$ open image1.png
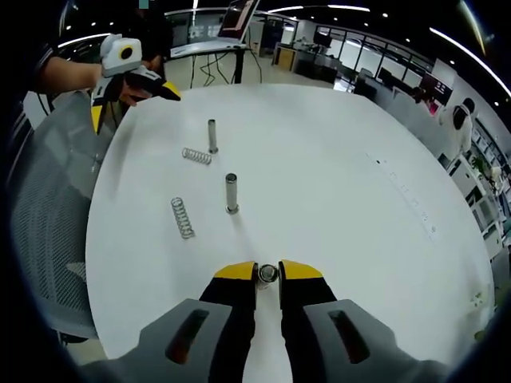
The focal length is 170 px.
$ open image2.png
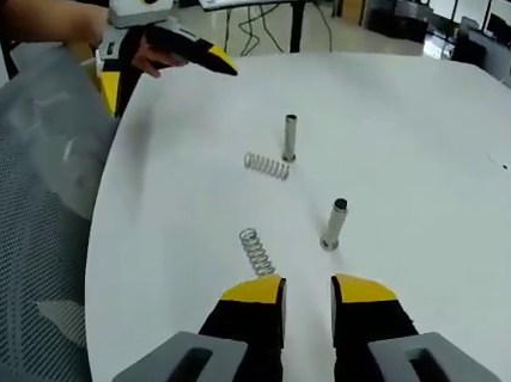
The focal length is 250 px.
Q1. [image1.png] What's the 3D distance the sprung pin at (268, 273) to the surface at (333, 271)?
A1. approx. 9.8 cm

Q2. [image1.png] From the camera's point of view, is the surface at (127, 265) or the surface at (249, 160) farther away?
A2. the surface at (249, 160)

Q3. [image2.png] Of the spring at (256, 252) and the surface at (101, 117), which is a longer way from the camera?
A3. the surface at (101, 117)

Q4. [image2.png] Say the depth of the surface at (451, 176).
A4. approx. 25.9 cm

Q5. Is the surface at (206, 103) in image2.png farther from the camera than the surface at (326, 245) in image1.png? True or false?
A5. true

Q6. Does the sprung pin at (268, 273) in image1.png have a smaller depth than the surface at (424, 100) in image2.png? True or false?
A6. true

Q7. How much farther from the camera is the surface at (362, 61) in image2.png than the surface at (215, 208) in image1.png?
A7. 33.0 cm

